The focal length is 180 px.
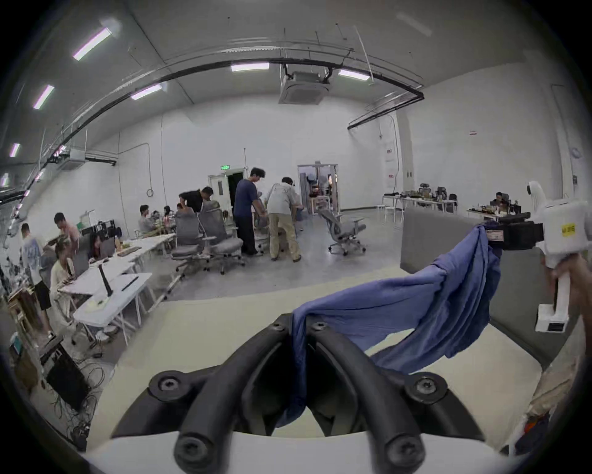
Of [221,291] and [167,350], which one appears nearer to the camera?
[167,350]

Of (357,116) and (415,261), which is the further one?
(357,116)

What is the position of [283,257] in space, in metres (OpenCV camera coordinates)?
(-0.224, 0.351, 3.114)

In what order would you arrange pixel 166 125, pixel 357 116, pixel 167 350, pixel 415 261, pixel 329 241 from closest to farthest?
pixel 167 350, pixel 415 261, pixel 329 241, pixel 166 125, pixel 357 116

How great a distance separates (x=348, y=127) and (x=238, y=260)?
7065 millimetres

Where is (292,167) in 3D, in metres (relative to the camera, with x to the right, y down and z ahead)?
(-0.141, -2.732, 6.532)

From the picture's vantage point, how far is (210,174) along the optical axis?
588.6 centimetres

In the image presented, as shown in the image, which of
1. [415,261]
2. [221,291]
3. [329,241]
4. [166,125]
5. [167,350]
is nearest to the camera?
[167,350]

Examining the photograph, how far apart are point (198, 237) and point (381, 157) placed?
8105 millimetres

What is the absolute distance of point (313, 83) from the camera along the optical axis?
258.2 cm

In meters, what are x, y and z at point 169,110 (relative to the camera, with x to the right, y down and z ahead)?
(-5.215, -5.241, 4.700)

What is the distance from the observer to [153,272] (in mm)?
2609

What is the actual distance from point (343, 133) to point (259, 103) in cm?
368.6

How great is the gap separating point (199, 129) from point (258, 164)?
286.1cm

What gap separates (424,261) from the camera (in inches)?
40.75

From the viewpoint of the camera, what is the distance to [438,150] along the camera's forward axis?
471.3 centimetres

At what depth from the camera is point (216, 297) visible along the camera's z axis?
1.94m

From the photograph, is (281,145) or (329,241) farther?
(281,145)

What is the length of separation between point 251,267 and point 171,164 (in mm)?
5952

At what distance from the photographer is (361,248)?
10.597 feet

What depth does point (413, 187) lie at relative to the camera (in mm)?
6444

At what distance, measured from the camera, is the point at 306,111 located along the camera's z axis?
601.0cm

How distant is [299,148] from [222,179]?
127.58 inches
